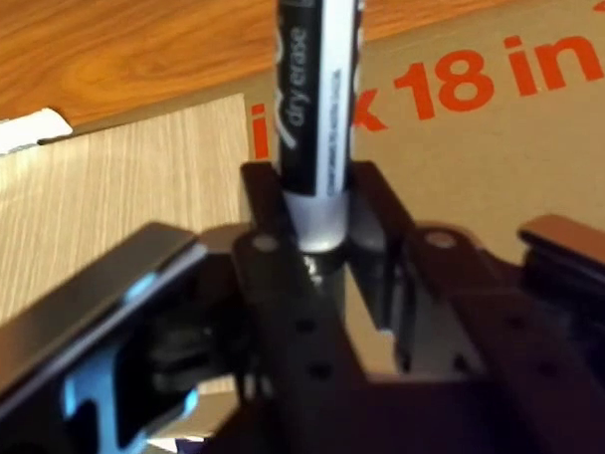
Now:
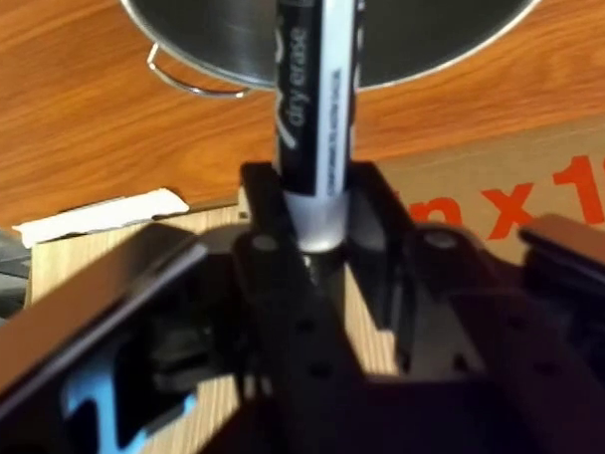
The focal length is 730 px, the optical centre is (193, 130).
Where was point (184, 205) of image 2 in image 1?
[68, 127]
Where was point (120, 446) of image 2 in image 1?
on the gripper
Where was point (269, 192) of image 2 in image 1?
on the gripper
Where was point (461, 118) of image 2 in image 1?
hidden
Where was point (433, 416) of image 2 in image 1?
on the gripper
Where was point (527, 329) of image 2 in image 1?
on the gripper
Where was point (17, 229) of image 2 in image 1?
out of view
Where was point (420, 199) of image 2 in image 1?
hidden
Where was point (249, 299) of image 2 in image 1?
on the gripper
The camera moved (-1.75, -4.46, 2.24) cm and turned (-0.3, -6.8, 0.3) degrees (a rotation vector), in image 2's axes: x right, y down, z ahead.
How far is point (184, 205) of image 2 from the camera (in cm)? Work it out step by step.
Match in image 1: (68, 127)
Lens distortion: small
With the camera's turn undone = (68, 127) rotated by (0.3, 6.8, -0.3) degrees = (156, 124)
Parallax in y = 124 - 205 = -81 px
Pixels from centre = 124 - 130 = -6 px
Depth = (focal length * move down - pixels from centre * move ahead) / parallax = (730 * (-4.46) - (-6) * 2.24) / (-81) = (-3255.8 - (-13.44)) / (-81) = -3242.36 / (-81) = 40.0 cm
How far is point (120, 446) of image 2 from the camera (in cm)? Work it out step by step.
Match in image 1: it moves with the camera, so can't triangulate
Depth ≈ 10.6 cm
